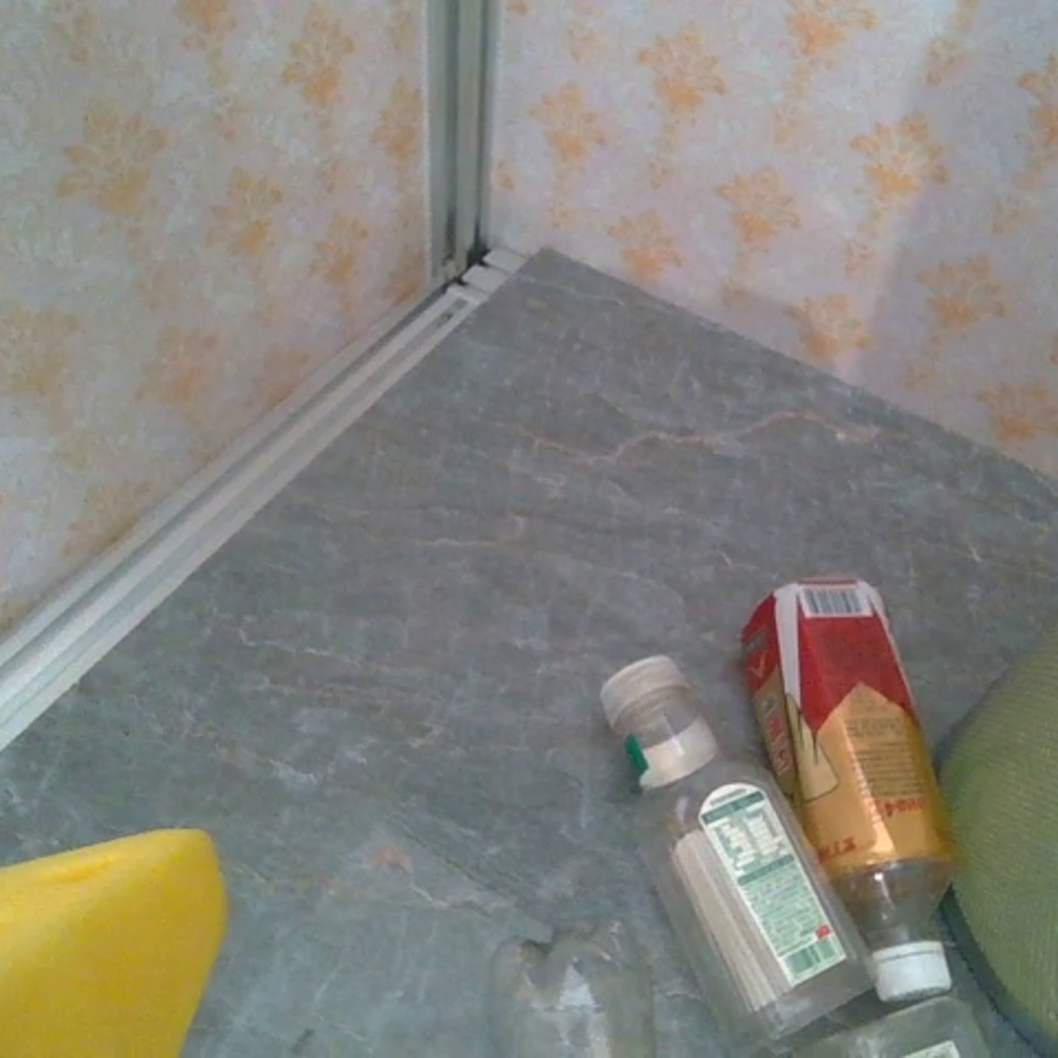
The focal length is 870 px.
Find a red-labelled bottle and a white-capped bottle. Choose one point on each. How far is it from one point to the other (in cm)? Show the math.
Red-labelled bottle: pixel (845, 759), depth: about 37.4 cm
White-capped bottle: pixel (743, 882), depth: about 33.9 cm
Difference across the image: about 6.2 cm
Depth difference = 37.4 - 33.9 = 3.5 cm
Distance = sqrt(difference across the image^2 + depth difference^2) = sqrt(6.2^2 + 3.5^2) = 7.1 cm
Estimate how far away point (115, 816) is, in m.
0.367
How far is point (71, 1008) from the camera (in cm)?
7.2
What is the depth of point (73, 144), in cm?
36.8
